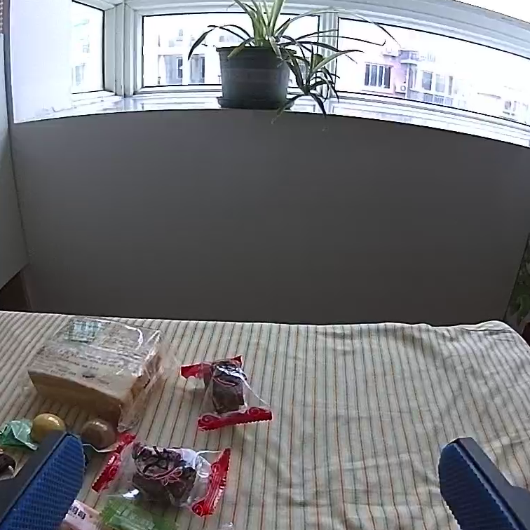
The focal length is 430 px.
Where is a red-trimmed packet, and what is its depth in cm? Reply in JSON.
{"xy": [229, 398], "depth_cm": 32.1}
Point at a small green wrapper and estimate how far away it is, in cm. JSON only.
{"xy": [120, 515], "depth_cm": 24.2}
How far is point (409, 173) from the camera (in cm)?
75.4
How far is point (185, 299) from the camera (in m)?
0.904
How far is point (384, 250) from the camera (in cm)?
83.5
